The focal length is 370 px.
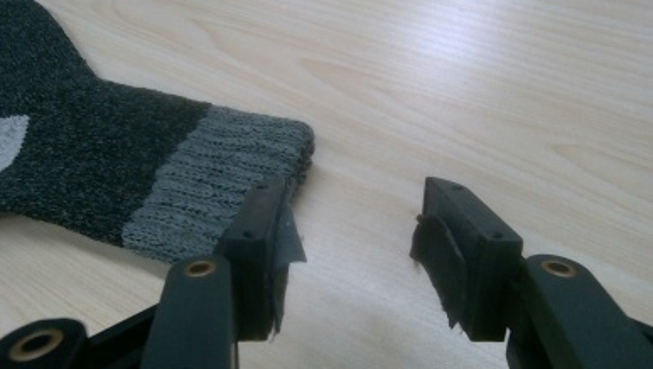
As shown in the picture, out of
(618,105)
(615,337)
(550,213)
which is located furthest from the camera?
(618,105)

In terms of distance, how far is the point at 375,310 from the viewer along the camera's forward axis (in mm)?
145

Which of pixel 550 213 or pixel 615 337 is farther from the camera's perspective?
pixel 550 213

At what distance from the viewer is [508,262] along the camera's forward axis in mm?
71

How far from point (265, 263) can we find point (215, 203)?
86 mm

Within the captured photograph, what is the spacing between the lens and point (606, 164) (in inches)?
6.97

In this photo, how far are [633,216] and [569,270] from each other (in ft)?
0.435

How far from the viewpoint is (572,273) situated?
6.6 centimetres

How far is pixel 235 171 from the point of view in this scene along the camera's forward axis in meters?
0.161

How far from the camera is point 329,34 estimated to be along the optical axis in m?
0.227

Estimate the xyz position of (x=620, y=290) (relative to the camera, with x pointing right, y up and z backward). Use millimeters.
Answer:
(117, -42, -147)

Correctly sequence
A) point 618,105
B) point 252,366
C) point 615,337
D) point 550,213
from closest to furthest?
1. point 615,337
2. point 252,366
3. point 550,213
4. point 618,105

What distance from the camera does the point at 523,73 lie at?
0.682 ft

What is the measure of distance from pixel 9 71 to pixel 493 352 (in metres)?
0.279

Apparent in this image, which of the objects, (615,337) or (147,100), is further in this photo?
(147,100)

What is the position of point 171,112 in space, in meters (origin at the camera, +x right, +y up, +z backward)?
(-0.077, 0.036, -0.179)

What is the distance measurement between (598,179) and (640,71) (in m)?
0.085

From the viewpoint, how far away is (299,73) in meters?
0.211

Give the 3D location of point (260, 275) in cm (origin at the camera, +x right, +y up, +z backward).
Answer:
(-1.3, -1.8, -7.1)

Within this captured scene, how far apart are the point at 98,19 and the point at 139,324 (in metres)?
0.251

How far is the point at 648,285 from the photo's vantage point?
148 millimetres
